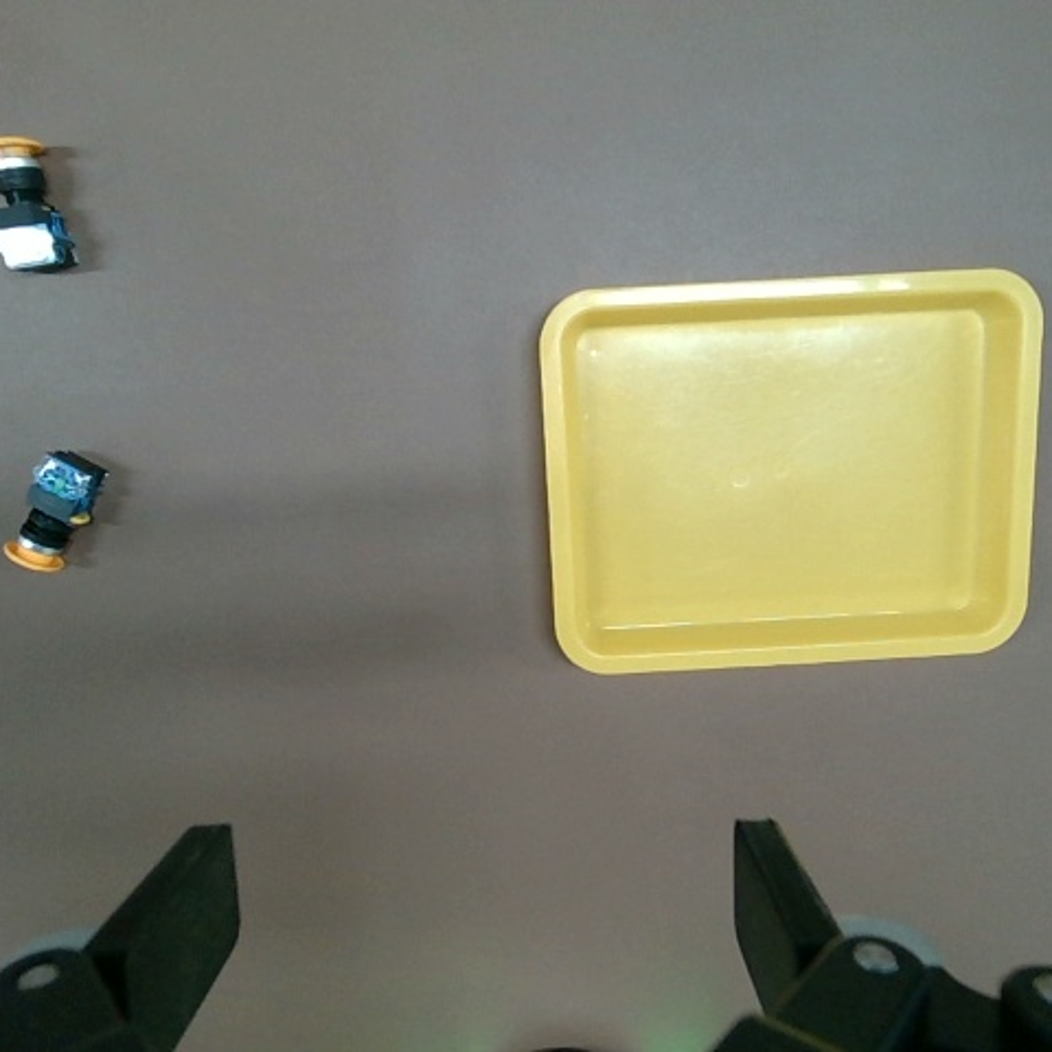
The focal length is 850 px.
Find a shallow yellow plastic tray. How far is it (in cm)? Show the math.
Location: (792, 461)
Edges: (549, 484), (1033, 458)
Apparent size = sqrt((1033 - 549)^2 + (484 - 458)^2) = 485 px
Physical size ≈ 32.9 cm
Distance = focal length * physical size / apparent size = 850 * 32.9 / 485 = 57.7 cm
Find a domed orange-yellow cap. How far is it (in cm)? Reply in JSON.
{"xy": [33, 559], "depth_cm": 58.1}
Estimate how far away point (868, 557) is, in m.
0.61
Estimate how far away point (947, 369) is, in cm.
58.6
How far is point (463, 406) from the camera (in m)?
0.59
